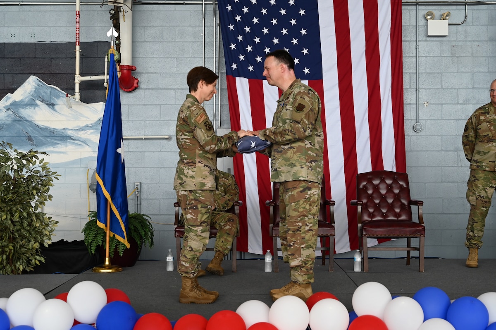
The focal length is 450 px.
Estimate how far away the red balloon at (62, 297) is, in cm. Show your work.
Edge pixels: (54, 297), (67, 297)
True size ≈ 6.8 cm
Size in the image = 67 − 54 = 13 px
Depth = focal length × true size ÷ size in the image = 450 × 6.8 ÷ 13 = 235.4 cm
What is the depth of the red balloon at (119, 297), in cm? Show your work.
Edge pixels: (105, 289), (130, 304)
True size ≈ 15.8 cm
Size in the image = √((130 − 105)² + (304 − 289)²) = 29 px
Depth = focal length × true size ÷ size in the image = 450 × 15.8 ÷ 29 = 245.2 cm
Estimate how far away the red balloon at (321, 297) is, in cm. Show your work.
Edge pixels: (306, 305), (335, 295)
True size ≈ 15.3 cm
Size in the image = √((335 − 306)² + (305 − 295)²) = 31 px
Depth = focal length × true size ÷ size in the image = 450 × 15.3 ÷ 31 = 222.1 cm
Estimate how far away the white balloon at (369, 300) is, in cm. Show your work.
Edge pixels: (352, 299), (391, 299)
True size ≈ 19.7 cm
Size in the image = 391 − 352 = 39 px
Depth = focal length × true size ÷ size in the image = 450 × 19.7 ÷ 39 = 227.3 cm
